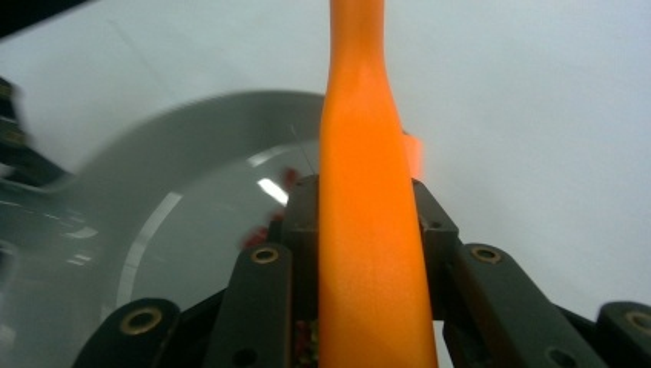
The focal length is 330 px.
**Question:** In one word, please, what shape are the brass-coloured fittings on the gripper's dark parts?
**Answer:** Round

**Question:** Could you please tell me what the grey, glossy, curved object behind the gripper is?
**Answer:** It appears to be a grey bowl or similar round dish.

**Question:** Quick one: depth of the orange utensil @ (x=369, y=253)? Tell me briefly.
**Answer:** Maybe 2.9 inches.

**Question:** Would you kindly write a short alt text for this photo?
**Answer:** A dark robotic gripper and a bright orange handle in front of a rounded, glossy item on a pale surface.

**Question:** Of the two, point (x=226, y=54) and point (x=206, y=138), which is closest to the camera? Answer in a sentence.
**Answer:** Pretty sure it's point (x=206, y=138).

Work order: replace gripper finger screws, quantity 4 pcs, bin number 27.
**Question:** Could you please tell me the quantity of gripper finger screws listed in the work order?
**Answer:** 4 pcs

